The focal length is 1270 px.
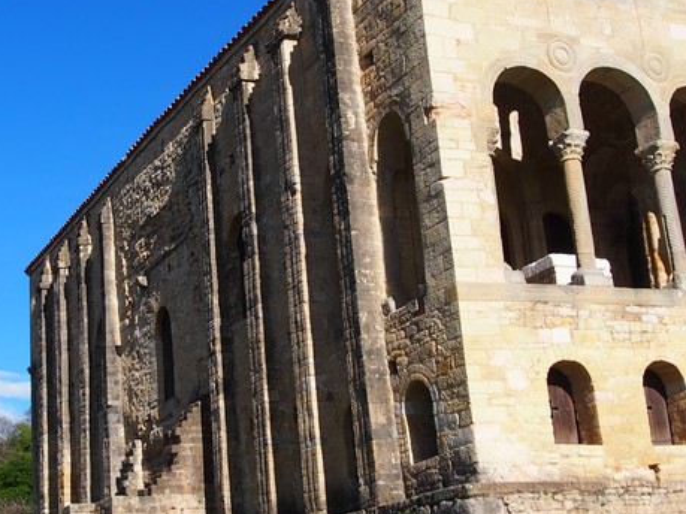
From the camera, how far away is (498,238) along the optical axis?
1942cm

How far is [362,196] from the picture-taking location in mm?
21164

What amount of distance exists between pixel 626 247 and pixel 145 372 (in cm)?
1253

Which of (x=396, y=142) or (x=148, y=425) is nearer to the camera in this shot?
(x=396, y=142)

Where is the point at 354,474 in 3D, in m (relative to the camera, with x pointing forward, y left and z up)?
(22.48, -0.20, -3.82)

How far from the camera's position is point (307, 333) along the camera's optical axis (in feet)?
71.7

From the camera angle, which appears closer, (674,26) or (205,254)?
(674,26)

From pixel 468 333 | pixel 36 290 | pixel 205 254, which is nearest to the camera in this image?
pixel 468 333

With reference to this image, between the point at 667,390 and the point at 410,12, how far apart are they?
23.9 ft

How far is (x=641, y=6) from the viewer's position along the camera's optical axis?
22.4 metres

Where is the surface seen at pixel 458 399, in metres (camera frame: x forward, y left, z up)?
(18.65, -1.67, -2.07)

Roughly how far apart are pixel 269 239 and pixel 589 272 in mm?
6957

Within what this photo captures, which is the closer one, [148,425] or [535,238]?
[535,238]

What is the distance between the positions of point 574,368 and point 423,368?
2.31 m

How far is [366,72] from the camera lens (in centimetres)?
2175

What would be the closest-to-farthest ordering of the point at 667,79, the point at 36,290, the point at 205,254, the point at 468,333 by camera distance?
1. the point at 468,333
2. the point at 667,79
3. the point at 205,254
4. the point at 36,290

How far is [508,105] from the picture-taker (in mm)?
25013

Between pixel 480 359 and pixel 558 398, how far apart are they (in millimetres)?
1654

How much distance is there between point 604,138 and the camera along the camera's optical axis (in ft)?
84.7

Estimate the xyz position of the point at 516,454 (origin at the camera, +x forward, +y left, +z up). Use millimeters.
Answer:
(18529, -2487, -2846)

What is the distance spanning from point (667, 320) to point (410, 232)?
4.82 metres

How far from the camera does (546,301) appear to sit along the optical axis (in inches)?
768

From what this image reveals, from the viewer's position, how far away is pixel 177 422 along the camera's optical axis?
27.2 metres
